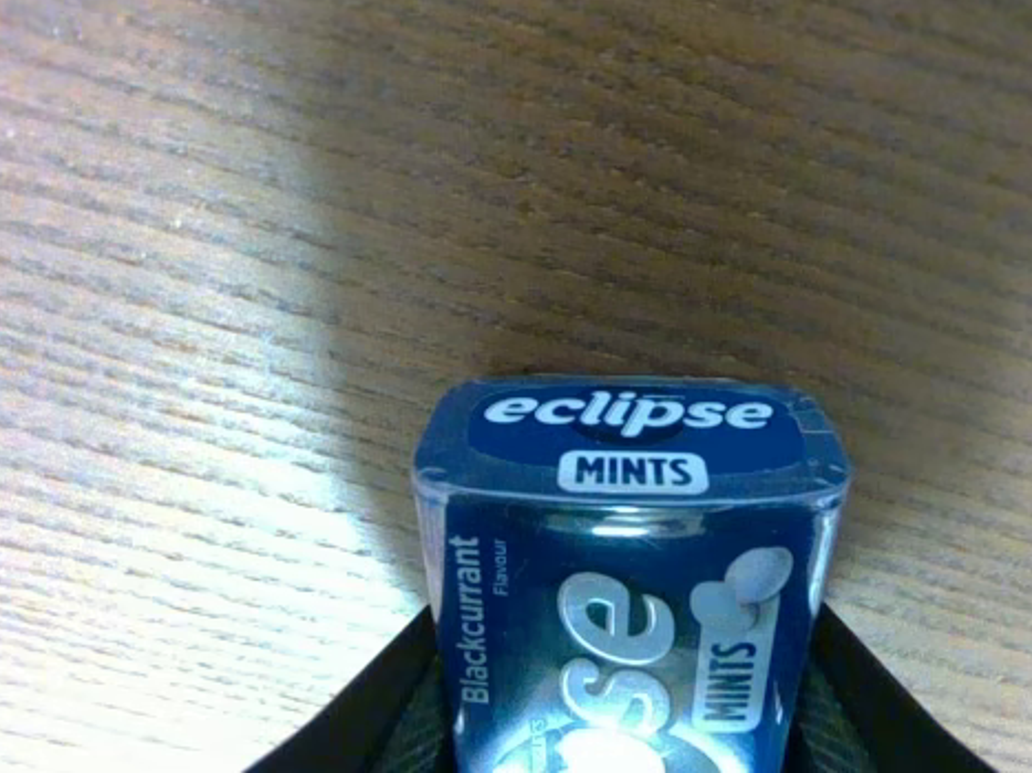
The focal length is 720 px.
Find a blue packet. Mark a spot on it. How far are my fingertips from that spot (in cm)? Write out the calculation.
Where the fingertips would meet: pixel (610, 630), depth ~ 9.5 cm
Blue packet: pixel (628, 498), depth ~ 6.4 cm
Ahead = object depth - fingertip depth = 6.4 - 9.5 = -3.1 cm
Right of the fingertips ~ 0.2 cm
Down from the fingertips ~ -2.3 cm
Straight-line distance = sqrt(ahead**2 + right**2 + down**2) = sqrt((-3.1)**2 + 0.2**2 + (-2.3)**2) = 3.9 cm
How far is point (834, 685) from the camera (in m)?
0.070
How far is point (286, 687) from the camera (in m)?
0.103
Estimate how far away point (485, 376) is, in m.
0.082
